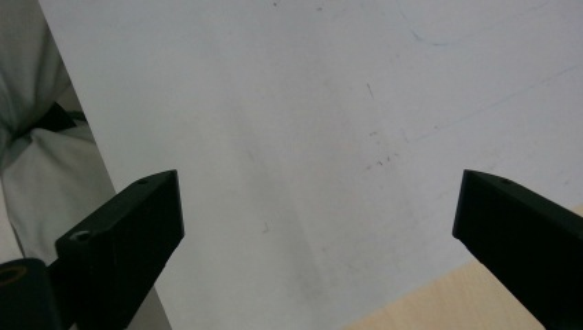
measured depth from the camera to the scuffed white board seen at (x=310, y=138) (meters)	0.268
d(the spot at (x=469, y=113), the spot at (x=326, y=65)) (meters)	0.147
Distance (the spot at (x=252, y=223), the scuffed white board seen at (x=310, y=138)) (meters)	0.090
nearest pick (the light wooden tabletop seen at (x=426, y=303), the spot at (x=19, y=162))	light wooden tabletop seen at (x=426, y=303)
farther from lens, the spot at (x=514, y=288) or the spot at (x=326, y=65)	spot at (x=326, y=65)
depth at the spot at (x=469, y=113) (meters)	0.288
